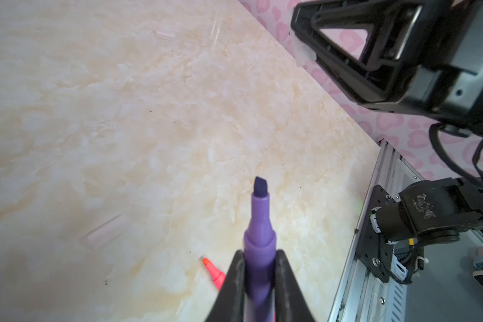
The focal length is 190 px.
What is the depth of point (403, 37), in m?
0.113
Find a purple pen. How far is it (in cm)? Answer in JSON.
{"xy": [259, 238], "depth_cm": 7.8}
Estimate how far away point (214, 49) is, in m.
0.449
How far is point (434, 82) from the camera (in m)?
0.103
